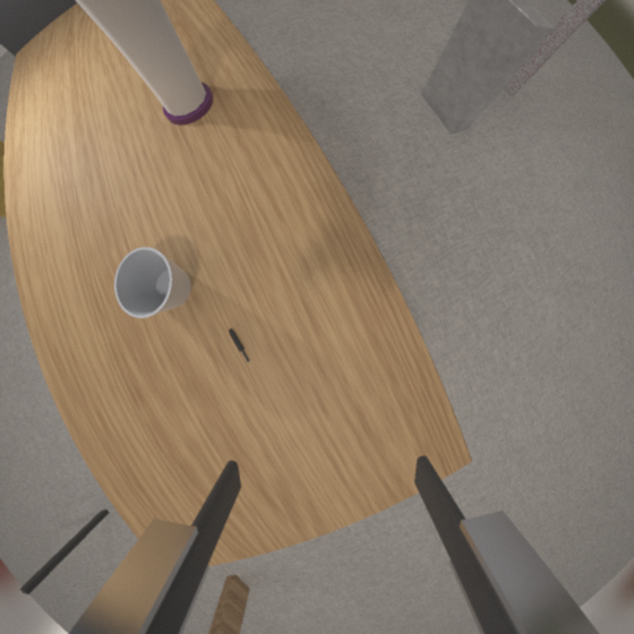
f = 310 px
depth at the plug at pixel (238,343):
418 millimetres
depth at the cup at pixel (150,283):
403 millimetres
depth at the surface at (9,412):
1302 millimetres
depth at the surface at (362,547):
1341 millimetres
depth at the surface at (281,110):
419 millimetres
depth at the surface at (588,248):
1323 millimetres
